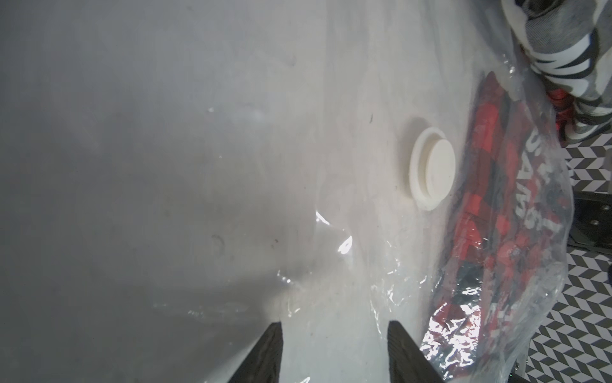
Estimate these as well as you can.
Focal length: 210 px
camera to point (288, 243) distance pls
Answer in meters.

Roughly 0.103 meters.

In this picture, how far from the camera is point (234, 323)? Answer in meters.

Somewhere near 0.092 meters.

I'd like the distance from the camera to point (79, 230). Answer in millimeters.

The camera is 61 millimeters from point (79, 230).

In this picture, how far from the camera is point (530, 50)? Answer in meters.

Roughly 0.206 meters.

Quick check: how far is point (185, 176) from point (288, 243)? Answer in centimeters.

Estimated: 5.2 centimeters.

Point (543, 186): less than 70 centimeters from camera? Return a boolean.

True

